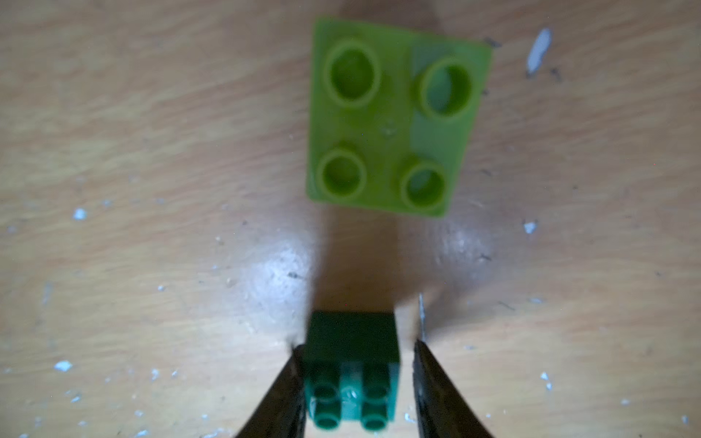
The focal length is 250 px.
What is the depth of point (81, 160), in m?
0.072
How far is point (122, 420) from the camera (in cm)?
12.8
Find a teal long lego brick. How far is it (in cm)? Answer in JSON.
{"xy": [351, 345], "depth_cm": 8.2}
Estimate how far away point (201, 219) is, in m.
0.079
